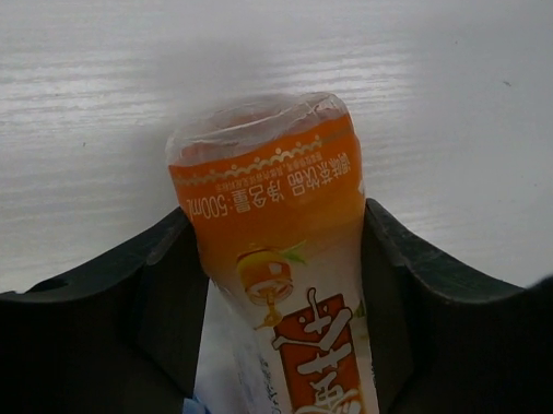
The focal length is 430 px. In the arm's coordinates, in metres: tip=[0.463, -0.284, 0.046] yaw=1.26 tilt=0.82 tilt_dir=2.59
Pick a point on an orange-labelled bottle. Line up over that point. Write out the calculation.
Orange-labelled bottle: pixel (269, 207)
Where the gripper would land: (288, 204)
Error right in the image ≈ -0.013 m
Error up in the image ≈ 0.007 m
Image right, in the arm's axes = (cos(yaw), sin(yaw)) = (cos(1.26), sin(1.26)) = (0.306, 0.952)
Image up, in the arm's axes = (-sin(yaw), cos(yaw)) = (-0.952, 0.306)
Move = error right × image right + error up × image up = -0.013 × (0.306, 0.952) + 0.007 × (-0.952, 0.306) = (-0.011, -0.010) m
New position = tip + move = (0.463, -0.284) + (-0.011, -0.010) = (0.452, -0.294) m
Distance to move = √((-0.011)² + (-0.010)²) = 0.015 m
Lined up before the move (within 0.02 m)? 0.015 < 0.02, so yes
